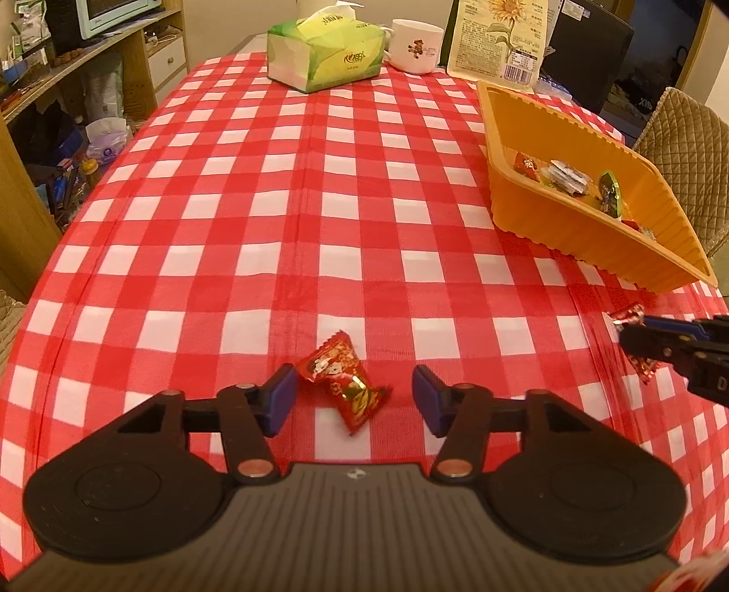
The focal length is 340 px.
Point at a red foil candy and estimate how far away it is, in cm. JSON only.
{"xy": [346, 387], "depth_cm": 15.8}
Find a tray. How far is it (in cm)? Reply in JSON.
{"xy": [569, 237], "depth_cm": 23.1}
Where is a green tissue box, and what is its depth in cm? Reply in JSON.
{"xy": [323, 54], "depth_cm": 34.0}
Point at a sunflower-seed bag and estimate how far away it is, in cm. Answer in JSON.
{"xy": [501, 36], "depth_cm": 43.7}
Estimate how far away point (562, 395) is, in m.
0.181
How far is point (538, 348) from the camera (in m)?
0.200
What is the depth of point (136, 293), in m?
0.193
